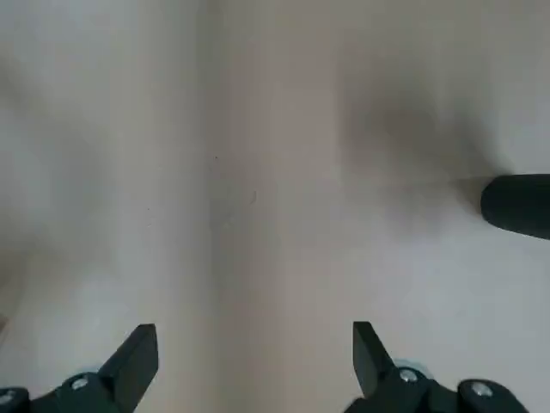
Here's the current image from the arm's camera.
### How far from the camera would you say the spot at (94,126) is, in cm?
approx. 59 cm

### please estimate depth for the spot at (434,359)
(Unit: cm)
approx. 61 cm

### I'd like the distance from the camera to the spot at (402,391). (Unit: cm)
approx. 9 cm

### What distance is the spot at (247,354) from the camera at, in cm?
approx. 62 cm

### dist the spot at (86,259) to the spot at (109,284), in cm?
approx. 6 cm

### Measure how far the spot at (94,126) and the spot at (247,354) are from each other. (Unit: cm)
approx. 50 cm

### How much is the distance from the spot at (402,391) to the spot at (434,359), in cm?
approx. 62 cm

